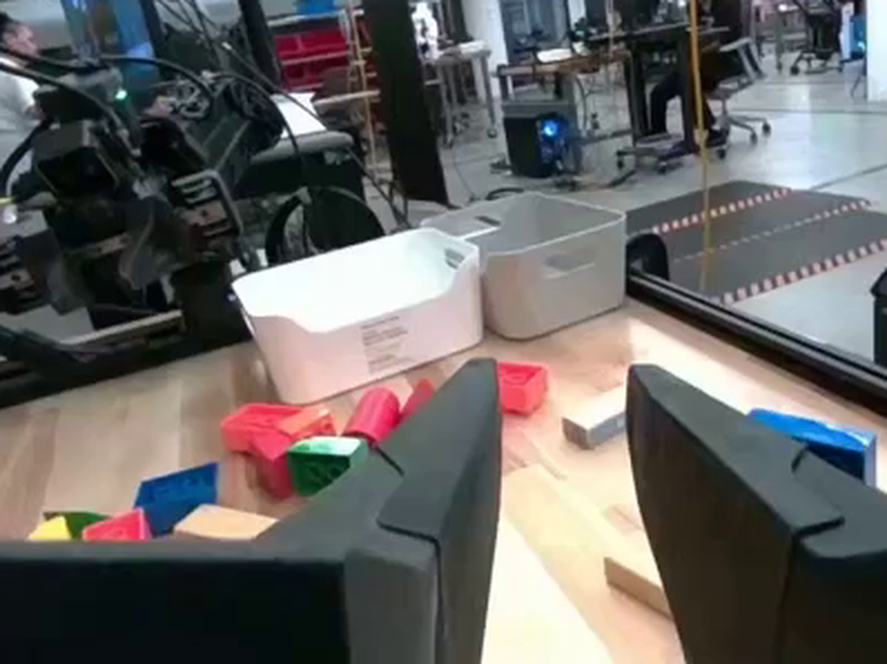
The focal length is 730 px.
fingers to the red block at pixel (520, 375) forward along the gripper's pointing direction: 35.6 centimeters
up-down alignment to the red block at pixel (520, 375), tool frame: down by 19.4 centimeters
